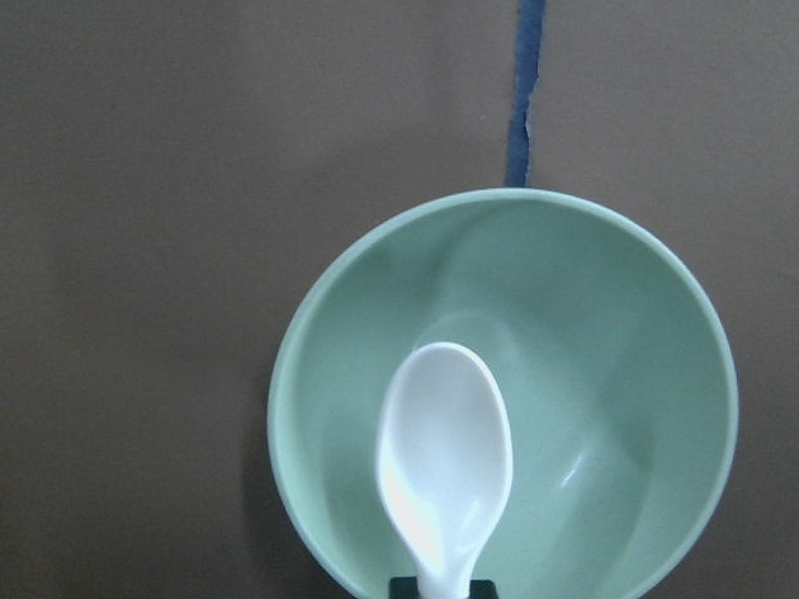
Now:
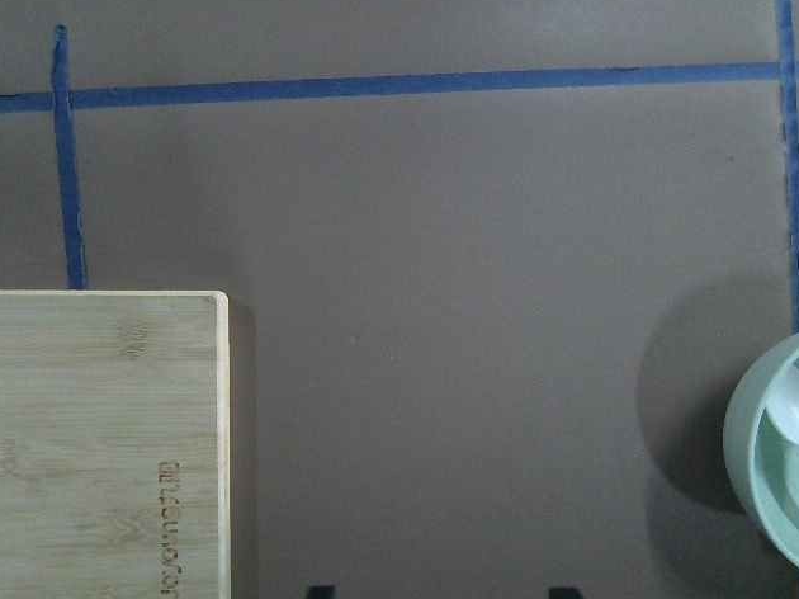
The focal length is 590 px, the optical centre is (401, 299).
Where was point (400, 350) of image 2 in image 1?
out of view
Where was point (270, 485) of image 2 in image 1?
out of view
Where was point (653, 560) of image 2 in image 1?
[248, 536]
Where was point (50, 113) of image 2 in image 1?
out of view
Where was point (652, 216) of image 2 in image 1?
[281, 17]
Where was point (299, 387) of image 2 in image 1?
out of view
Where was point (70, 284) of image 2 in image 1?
out of view
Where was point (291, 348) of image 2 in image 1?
out of view
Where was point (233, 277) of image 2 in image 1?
out of view
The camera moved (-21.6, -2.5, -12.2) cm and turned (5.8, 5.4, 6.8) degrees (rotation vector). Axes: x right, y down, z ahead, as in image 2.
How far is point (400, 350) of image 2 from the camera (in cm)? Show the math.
Same point in image 1: out of view, so can't triangulate
Depth by eye ≈ 32.5 cm
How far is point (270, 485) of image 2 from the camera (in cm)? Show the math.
Same point in image 1: out of view, so can't triangulate
Depth by eye ≈ 32.0 cm
